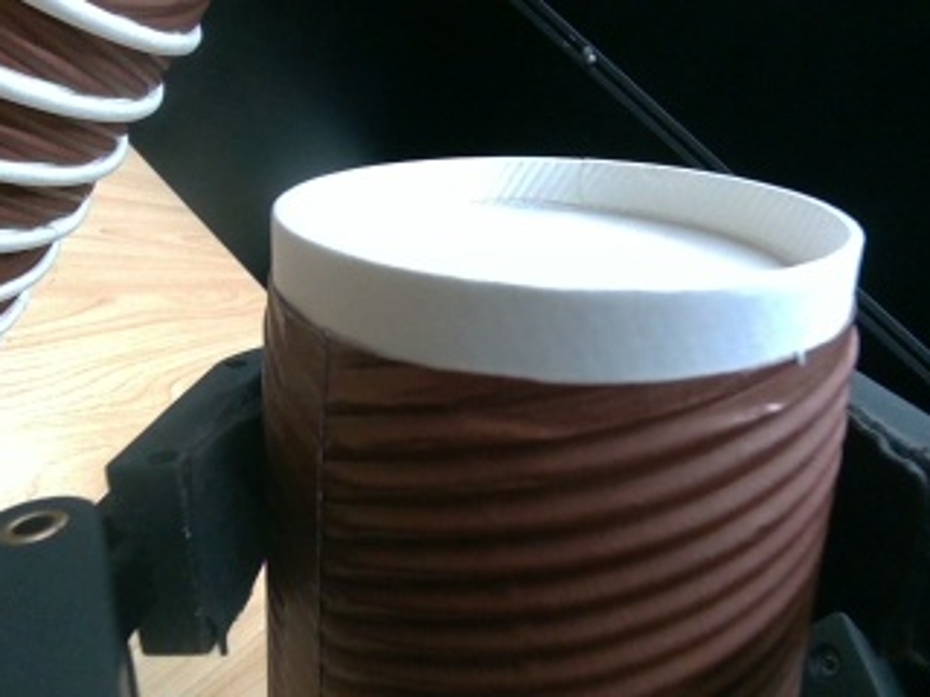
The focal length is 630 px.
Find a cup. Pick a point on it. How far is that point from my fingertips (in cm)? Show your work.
Where the fingertips would meet: at (516, 391), depth ≈ 11.4 cm
Cup: at (562, 335), depth ≈ 5.3 cm
Forward = object depth - fingertip depth = 5.3 - 11.4 = -6.1 cm
Right of the fingertips ≈ -0.1 cm
Down from the fingertips ≈ -0.9 cm
Straight-line distance = sqrt(forward^2 + right^2 + down^2) = sqrt((-6.1)^2 + (-0.1)^2 + (-0.9)^2) = 6.2 cm
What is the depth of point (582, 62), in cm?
110.4
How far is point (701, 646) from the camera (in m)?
0.064
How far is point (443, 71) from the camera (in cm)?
119.4
